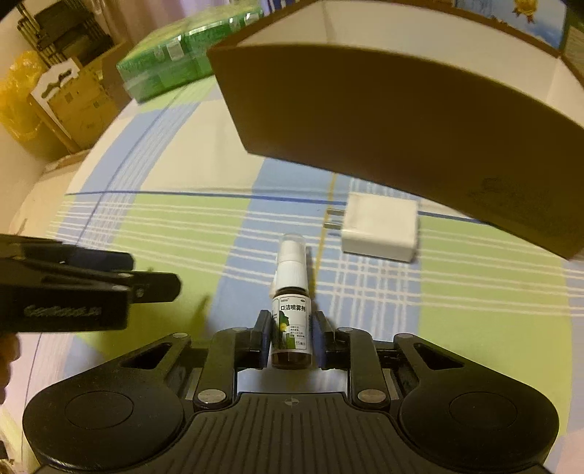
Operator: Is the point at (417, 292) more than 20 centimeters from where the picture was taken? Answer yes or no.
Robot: no
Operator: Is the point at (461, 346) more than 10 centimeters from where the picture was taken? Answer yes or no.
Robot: yes
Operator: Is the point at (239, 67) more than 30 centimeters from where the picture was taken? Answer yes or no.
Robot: no
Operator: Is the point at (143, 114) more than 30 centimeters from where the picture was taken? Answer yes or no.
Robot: yes
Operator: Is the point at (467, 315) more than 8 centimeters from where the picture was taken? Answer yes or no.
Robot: yes
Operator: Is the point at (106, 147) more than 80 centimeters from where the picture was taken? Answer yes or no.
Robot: no
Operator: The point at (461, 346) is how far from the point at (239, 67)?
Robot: 25.1 centimeters
